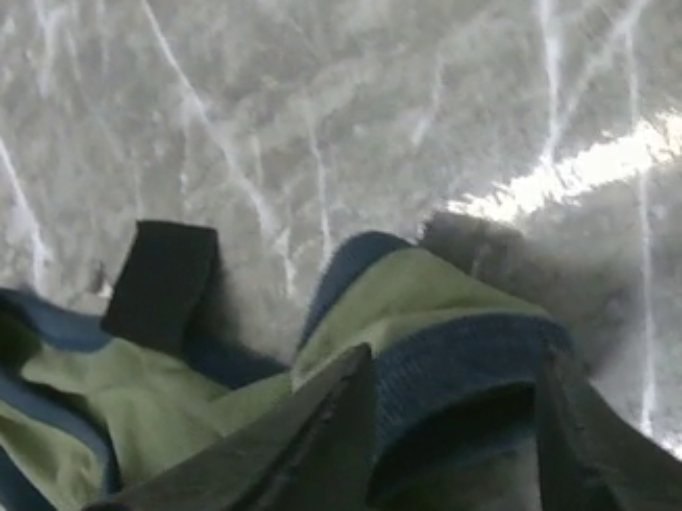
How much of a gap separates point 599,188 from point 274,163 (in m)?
0.105

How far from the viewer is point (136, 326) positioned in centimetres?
28.5

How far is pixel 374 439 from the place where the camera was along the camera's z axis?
0.151 meters

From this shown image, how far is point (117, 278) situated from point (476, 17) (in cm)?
17.6

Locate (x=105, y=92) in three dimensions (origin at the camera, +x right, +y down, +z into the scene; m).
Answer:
(-0.079, -0.056, 0.299)

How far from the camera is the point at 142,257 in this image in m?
0.290

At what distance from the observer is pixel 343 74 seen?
22.9 centimetres

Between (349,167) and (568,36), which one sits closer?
(568,36)

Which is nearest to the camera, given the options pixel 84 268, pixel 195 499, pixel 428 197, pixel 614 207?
pixel 195 499

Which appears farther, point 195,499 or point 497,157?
point 497,157

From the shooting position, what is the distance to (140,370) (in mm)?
291

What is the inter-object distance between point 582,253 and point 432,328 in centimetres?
4.7

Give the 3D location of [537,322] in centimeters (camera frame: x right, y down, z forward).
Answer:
(4.3, 1.5, 17.5)

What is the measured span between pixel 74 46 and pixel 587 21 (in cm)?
19.4

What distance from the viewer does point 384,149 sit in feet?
0.736

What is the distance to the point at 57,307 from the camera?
1.103 ft

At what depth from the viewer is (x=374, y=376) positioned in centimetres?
15.6

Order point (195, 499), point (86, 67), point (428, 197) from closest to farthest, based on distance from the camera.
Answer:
1. point (195, 499)
2. point (428, 197)
3. point (86, 67)

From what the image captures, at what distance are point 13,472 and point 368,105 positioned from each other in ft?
0.741

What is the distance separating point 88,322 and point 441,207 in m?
0.159

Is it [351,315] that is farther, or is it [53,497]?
[53,497]

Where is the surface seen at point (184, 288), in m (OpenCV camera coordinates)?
(-0.049, 0.011, 0.276)

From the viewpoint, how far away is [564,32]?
18.4 centimetres
